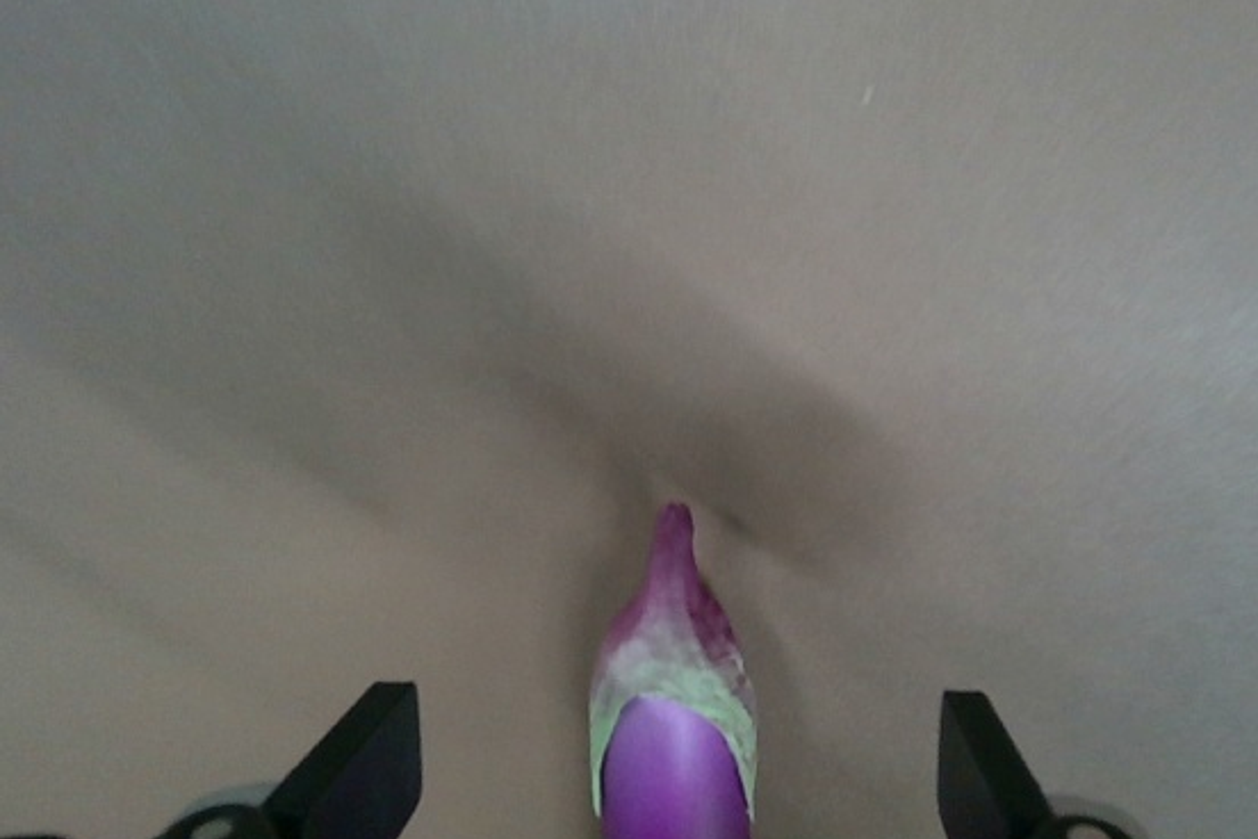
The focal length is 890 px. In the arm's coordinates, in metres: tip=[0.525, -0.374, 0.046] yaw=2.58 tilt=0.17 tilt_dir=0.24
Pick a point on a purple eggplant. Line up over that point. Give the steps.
Purple eggplant: pixel (675, 785)
Going straight down, the gripper lands at: (698, 686)
Error right in the image ≈ -0.005 m
Error up in the image ≈ -0.021 m
Image right, in the arm's axes = (cos(yaw), sin(yaw)) = (cos(2.58), sin(2.58)) = (-0.846, 0.533)
Image up, in the arm's axes = (-sin(yaw), cos(yaw)) = (-0.533, -0.846)
Move = error right × image right + error up × image up = -0.005 × (-0.846, 0.533) + (-0.021) × (-0.533, -0.846) = (0.015, 0.015) m
Goal = tip + move = (0.525, -0.374) + (0.015, 0.015) = (0.540, -0.359) m
Distance to move = √(0.015² + 0.015²) = 0.021 m
Lined up before the move (within 0.02 m)? 0.021 ≥ 0.02, so no
